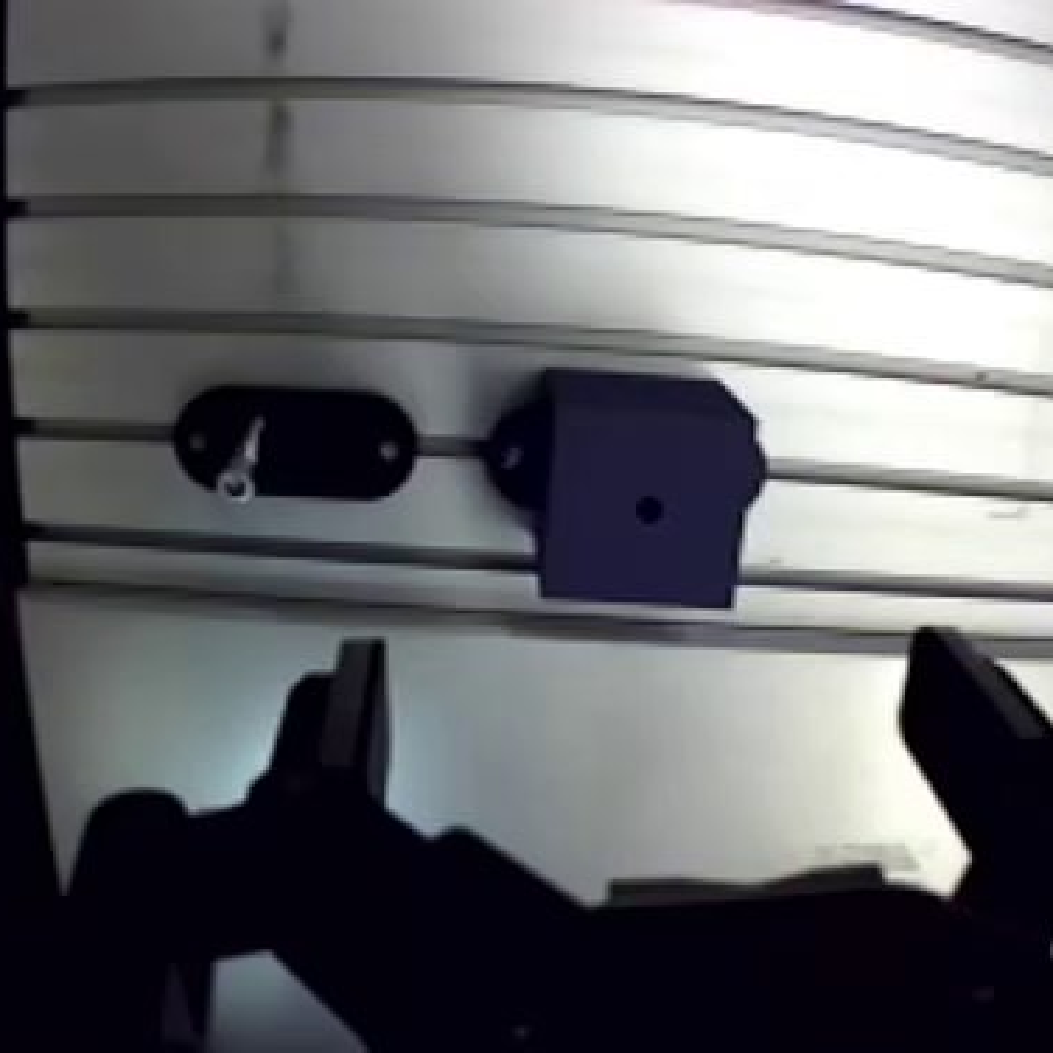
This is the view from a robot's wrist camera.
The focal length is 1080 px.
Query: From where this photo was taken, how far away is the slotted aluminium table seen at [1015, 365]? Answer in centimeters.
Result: 43.1
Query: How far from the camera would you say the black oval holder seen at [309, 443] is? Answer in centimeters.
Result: 44.3
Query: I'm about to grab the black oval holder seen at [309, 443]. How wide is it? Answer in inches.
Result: 1.8
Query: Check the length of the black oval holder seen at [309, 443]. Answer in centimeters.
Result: 10.6
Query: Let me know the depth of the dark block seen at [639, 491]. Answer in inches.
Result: 15.2
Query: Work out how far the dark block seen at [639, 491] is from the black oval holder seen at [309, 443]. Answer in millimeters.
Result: 141
